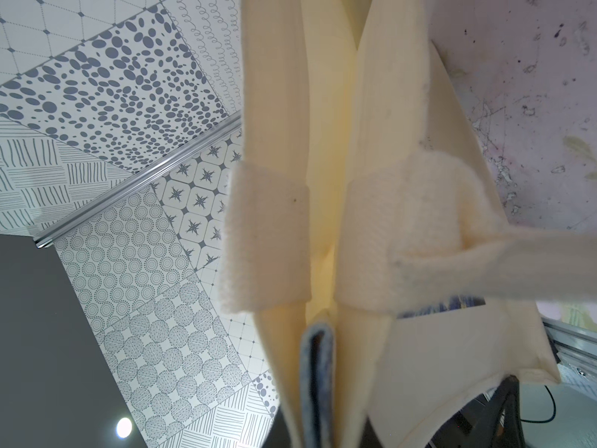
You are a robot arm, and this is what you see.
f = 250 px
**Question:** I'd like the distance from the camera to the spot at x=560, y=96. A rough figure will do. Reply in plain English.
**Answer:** The depth is 8 inches.

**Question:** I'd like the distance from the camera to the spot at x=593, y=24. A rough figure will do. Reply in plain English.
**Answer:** The depth is 6 inches.

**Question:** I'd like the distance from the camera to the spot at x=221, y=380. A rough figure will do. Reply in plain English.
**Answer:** The depth is 31 inches.

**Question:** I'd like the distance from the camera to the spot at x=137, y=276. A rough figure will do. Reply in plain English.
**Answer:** The depth is 32 inches.

